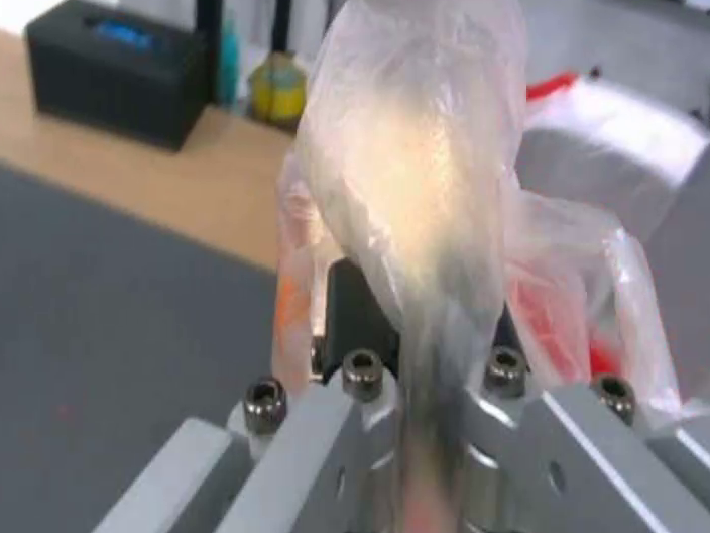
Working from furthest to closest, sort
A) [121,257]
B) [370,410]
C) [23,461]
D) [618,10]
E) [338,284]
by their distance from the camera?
1. [618,10]
2. [121,257]
3. [23,461]
4. [338,284]
5. [370,410]

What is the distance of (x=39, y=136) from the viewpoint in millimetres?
656

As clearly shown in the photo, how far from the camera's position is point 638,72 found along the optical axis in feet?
9.104

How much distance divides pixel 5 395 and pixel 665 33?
10.484 feet

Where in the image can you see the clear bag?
(418,162)

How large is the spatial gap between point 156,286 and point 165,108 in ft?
0.712

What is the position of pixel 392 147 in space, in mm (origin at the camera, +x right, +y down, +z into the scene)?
(10, -22, 123)

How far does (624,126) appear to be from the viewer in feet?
1.074

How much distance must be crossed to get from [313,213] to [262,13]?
1434mm

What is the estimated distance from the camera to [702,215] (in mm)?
349

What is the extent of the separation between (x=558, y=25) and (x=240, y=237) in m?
2.703

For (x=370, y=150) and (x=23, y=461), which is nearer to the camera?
(x=370, y=150)

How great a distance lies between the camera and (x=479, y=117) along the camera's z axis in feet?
0.416

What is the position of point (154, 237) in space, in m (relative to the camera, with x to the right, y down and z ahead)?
(-0.235, -0.025, 0.579)

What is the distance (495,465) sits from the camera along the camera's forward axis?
0.314ft

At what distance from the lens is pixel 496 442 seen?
94 mm

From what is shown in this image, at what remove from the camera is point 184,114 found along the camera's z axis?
694mm

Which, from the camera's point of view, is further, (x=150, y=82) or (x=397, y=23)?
(x=150, y=82)
